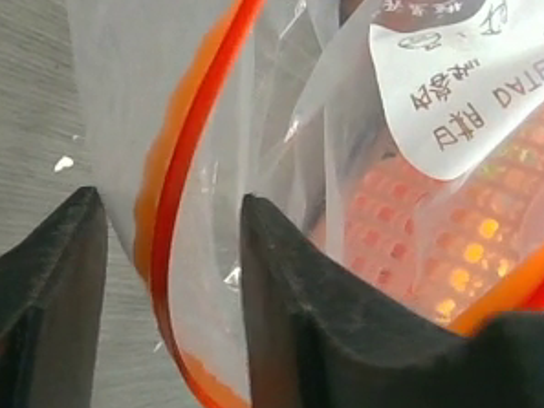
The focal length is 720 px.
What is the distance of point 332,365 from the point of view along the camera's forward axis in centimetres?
6.8

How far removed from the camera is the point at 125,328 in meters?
0.41

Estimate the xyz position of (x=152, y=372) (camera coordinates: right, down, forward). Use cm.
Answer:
(-7.6, 10.6, 46.3)

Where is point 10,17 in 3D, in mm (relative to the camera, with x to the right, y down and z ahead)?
(-94, -67, 243)

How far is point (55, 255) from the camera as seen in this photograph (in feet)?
0.35

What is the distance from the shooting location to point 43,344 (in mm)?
88

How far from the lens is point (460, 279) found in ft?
1.73

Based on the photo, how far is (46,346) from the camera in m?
0.09

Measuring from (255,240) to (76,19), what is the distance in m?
0.18

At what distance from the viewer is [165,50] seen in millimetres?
193

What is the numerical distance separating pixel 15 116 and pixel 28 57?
2.4 cm

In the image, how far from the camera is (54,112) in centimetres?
28.3

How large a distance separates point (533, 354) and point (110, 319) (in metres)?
0.37

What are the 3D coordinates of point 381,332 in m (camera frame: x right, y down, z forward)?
(0.011, 0.013, 0.081)

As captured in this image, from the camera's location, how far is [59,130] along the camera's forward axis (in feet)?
0.96
